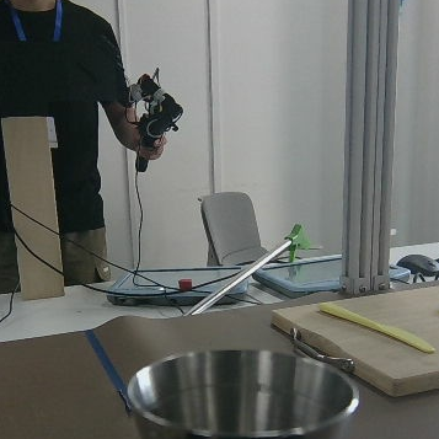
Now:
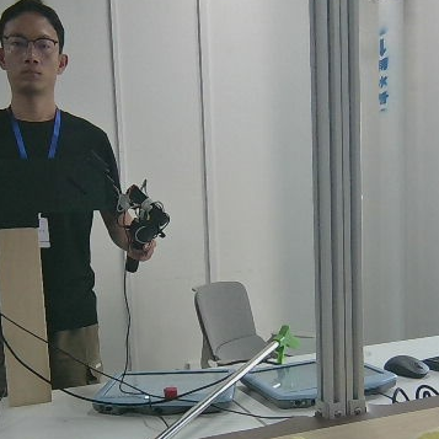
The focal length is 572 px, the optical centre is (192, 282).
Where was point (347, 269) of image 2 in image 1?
[378, 140]
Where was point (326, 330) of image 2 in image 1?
[354, 203]
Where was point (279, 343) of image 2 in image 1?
[292, 241]
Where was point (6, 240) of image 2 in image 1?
[15, 129]
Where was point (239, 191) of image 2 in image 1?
[245, 100]
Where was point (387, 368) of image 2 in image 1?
[400, 265]
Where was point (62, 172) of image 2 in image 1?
[71, 56]
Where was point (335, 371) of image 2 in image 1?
[361, 246]
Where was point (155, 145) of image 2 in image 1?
[159, 49]
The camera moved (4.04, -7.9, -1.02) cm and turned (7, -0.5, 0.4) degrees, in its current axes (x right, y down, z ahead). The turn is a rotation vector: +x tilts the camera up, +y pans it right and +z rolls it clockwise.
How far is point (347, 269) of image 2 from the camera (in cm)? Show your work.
Same point in image 1: (378, 140)
Lens distortion: small
With the camera's turn undone = (378, 140) rotated by (-7, 0.5, -0.4) degrees = (379, 211)
Disparity in y = 211 − 269 = -58 px
Pixels from centre = 211 − 282 = -71 px
Depth = (focal length × move down − pixels from centre × move ahead) ÷ disparity = (572 × (-7.9) − (-71) × (-1.02)) ÷ (-58) = (-4518.8 − 72.42) ÷ (-58) = -4591.22 ÷ (-58) = 79.2 cm
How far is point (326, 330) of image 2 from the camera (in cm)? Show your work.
Same point in image 1: (354, 203)
Lens distortion: small
With the camera's turn undone = (354, 203) rotated by (-7, 0.5, -0.4) degrees = (358, 272)
Disparity in y = 272 − 330 = -58 px
Pixels from centre = 272 − 282 = -10 px
Depth = (focal length × move down − pixels from centre × move ahead) ÷ disparity = (572 × (-7.9) − (-10) × (-1.02)) ÷ (-58) = (-4518.8 − 10.2) ÷ (-58) = -4529 ÷ (-58) = 78.1 cm
